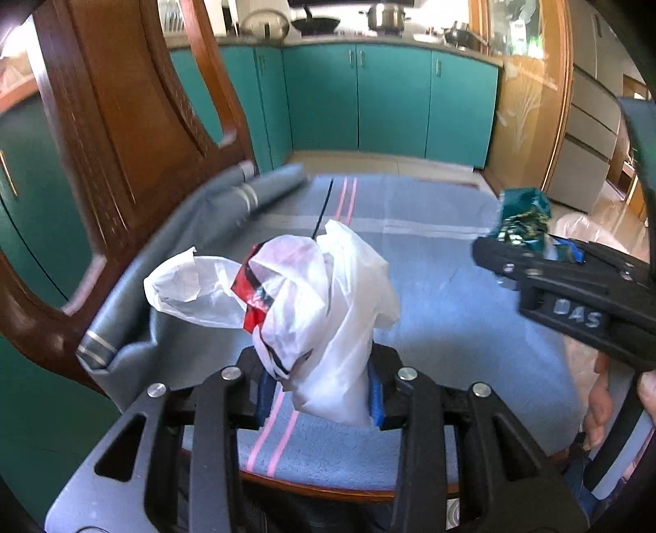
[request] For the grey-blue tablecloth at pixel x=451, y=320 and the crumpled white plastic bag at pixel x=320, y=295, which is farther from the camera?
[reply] grey-blue tablecloth
